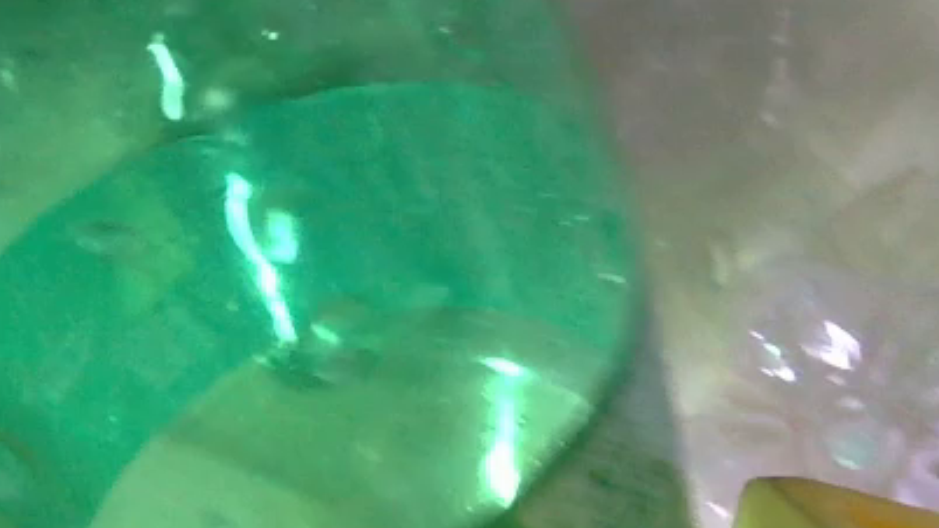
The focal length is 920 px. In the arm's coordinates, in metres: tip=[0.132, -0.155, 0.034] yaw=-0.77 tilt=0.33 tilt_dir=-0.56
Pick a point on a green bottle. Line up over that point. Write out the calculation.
Green bottle: pixel (80, 33)
Where the gripper would land: (290, 345)
Error right in the image ≈ -0.021 m
Error up in the image ≈ 0.043 m
Image right, in the arm's axes = (cos(yaw), sin(yaw)) = (cos(-0.77), sin(-0.77)) = (0.718, -0.696)
Image up, in the arm's axes = (-sin(yaw), cos(yaw)) = (0.696, 0.718)
Move = error right * image right + error up * image up = -0.021 * (0.718, -0.696) + 0.043 * (0.696, 0.718) = (0.015, 0.045) m
New position = tip + move = (0.132, -0.155) + (0.015, 0.045) = (0.147, -0.110) m
Distance to move = sqrt(0.015^2 + 0.045^2) = 0.047 m
Already lined up (within 0.02 m)? 0.047 >= 0.02, so no
